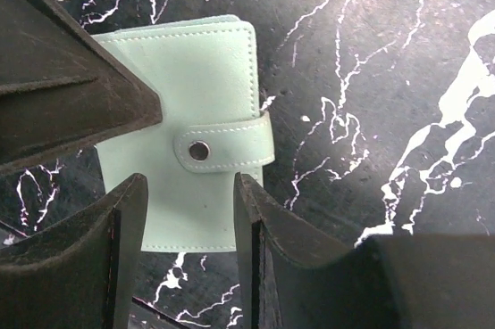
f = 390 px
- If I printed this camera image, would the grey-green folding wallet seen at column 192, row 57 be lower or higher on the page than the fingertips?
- Higher.
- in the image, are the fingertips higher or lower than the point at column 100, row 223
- Higher.
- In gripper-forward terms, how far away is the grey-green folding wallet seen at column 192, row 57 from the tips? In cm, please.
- Approximately 4.9 cm.
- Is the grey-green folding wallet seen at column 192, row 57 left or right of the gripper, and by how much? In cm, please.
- Right: 0.2 cm.
